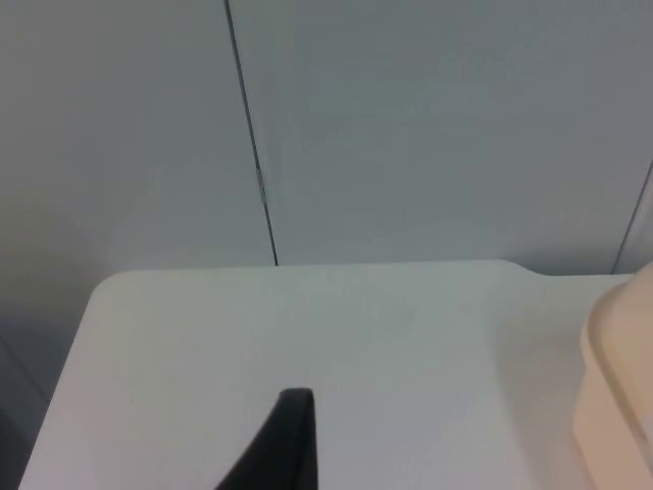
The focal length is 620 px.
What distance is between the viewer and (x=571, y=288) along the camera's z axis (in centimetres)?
70.3

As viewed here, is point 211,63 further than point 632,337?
Yes

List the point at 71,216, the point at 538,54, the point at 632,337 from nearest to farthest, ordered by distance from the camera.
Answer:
the point at 632,337
the point at 538,54
the point at 71,216

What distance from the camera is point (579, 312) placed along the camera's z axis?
26.67 inches

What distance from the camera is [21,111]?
600 millimetres

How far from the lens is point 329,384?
62.6cm

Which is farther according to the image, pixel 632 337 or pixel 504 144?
pixel 504 144

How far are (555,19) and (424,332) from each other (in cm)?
32.4

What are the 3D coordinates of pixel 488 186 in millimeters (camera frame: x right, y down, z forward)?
(166, -73, 660)

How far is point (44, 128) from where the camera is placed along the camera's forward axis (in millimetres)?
614

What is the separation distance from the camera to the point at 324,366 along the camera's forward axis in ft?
2.103

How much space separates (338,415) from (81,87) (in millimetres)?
389

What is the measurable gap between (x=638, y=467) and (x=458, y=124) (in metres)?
0.333

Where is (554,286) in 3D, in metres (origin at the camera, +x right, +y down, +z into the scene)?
(0.252, 0.034, 0.707)

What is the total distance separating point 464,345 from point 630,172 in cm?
24.4

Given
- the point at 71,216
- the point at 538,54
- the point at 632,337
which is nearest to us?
the point at 632,337

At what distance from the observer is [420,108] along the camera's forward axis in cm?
59.2

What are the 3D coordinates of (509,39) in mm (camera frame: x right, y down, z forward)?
(154, -186, 541)

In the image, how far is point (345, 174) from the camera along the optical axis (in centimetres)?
64.9

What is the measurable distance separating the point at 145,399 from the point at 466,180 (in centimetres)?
39.5

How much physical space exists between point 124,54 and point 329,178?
0.740 ft

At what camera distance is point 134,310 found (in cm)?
71.4
